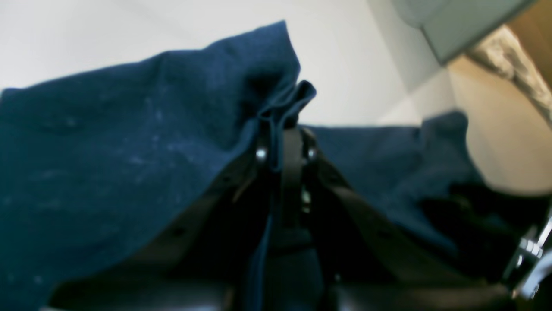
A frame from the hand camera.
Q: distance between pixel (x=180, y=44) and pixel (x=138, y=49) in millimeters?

They're about 36 millimetres apart.

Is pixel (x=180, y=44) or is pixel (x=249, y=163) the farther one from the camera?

It's pixel (x=180, y=44).

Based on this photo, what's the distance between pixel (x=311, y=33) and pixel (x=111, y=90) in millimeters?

It's about 243 millimetres.

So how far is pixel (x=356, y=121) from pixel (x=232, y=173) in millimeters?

Looks like 226 millimetres.

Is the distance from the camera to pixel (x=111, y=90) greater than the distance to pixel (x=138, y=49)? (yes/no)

No

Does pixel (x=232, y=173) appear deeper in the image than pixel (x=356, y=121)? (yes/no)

No

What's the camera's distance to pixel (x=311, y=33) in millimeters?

Around 305 millimetres.

